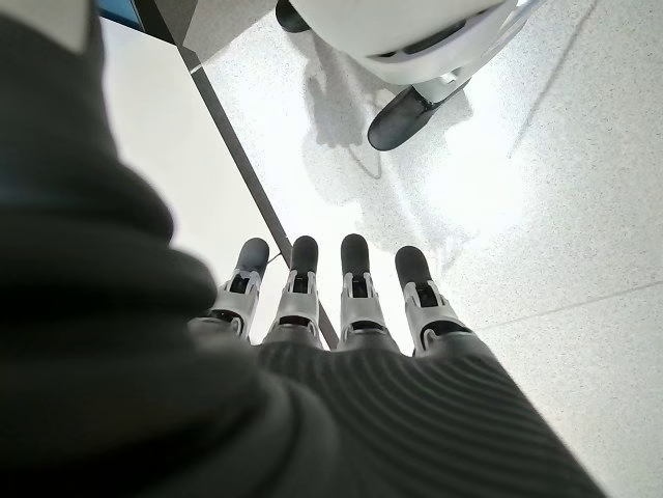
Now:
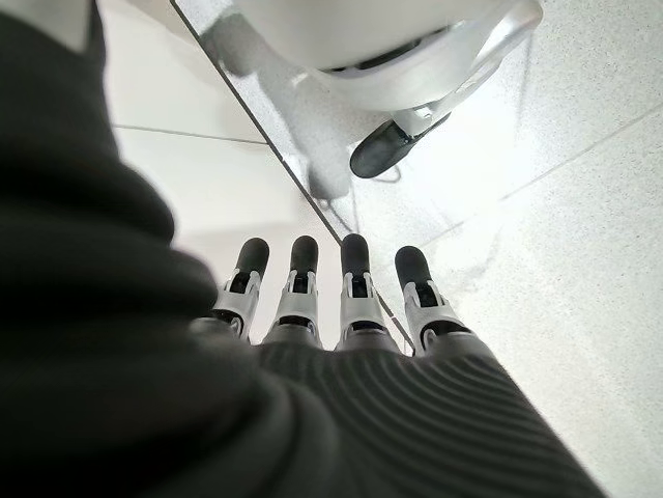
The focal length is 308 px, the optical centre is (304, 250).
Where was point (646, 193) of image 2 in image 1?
[597, 355]
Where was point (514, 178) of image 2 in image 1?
[489, 316]
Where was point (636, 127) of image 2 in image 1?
[601, 303]
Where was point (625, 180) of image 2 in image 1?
[581, 341]
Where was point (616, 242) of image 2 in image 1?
[563, 385]
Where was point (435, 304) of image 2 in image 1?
on the gripper
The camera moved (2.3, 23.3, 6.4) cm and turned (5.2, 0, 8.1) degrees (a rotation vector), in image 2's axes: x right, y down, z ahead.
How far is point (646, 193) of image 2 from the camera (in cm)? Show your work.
In image 1: (597, 355)
Lens distortion: too large to triangulate
Depth ≈ 43.2 cm
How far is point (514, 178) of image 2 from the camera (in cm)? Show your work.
In image 1: (489, 316)
Lens distortion: small
With the camera's turn undone = (489, 316) rotated by (-5.2, 0, -8.1) degrees = (502, 318)
Disparity in y = 318 - 178 = 140 px
Pixels from centre = 318 - 250 = 68 px
Depth = (focal length × move down - pixels from centre × move ahead) / disparity = (308 × 23.3 - 68 × 6.4) / 140 = (7176.4 - 435.2) / 140 = 6741.2 / 140 = 48.2 cm
